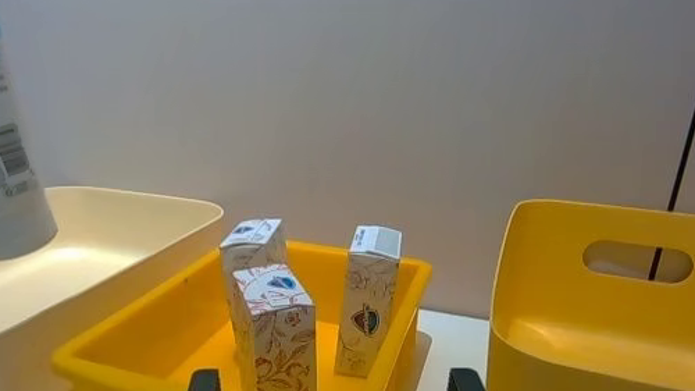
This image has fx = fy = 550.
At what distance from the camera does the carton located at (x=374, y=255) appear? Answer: 37.1 cm
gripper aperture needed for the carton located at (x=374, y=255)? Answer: 3.3 cm
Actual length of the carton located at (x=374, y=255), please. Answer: 11.2 cm
